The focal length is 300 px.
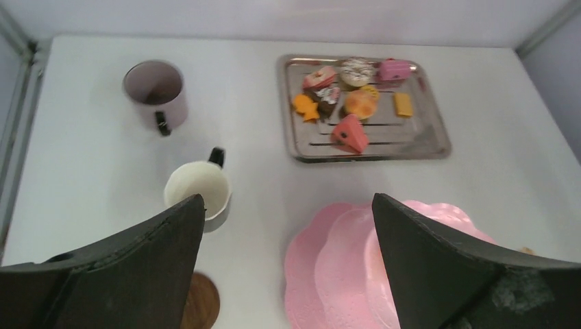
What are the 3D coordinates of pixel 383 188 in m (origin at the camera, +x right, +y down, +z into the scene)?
(0.173, 0.043, 0.559)

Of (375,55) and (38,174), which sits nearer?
(38,174)

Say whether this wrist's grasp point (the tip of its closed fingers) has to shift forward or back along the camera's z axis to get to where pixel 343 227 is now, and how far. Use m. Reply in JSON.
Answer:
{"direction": "forward", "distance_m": 0.241}

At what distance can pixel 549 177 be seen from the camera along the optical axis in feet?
2.107

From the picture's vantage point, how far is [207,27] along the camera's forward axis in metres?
0.612

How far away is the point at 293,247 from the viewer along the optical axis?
462mm

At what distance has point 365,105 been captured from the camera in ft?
1.924

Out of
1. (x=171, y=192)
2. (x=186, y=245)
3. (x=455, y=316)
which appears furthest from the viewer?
(x=171, y=192)

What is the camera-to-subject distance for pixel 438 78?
0.710 m

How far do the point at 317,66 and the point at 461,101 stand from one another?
1.157 ft

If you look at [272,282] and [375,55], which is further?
[375,55]

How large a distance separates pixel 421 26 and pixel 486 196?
418mm

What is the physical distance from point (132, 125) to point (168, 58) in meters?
0.165

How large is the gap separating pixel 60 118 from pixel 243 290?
0.428m

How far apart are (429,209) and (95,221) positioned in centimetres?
46.8

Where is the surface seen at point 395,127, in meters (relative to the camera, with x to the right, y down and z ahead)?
(0.220, -0.082, 0.624)

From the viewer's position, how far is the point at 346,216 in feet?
1.296

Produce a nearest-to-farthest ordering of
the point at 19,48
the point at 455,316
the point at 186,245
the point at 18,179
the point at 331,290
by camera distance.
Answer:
the point at 455,316 < the point at 186,245 < the point at 331,290 < the point at 18,179 < the point at 19,48

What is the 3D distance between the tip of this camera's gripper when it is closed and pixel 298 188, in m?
0.379

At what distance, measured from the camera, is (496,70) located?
76.1cm

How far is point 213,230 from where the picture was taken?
45.8cm

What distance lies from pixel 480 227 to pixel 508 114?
1.057 feet

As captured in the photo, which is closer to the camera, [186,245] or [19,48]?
[186,245]

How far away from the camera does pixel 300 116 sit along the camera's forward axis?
23.22 inches

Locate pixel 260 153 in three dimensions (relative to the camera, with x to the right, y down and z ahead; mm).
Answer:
(-58, -23, 543)

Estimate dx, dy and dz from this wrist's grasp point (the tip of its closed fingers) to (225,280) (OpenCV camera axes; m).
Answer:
(-0.099, 0.157, 0.296)

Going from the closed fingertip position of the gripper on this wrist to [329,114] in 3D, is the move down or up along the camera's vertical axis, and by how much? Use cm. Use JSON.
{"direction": "up", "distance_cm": 12.0}
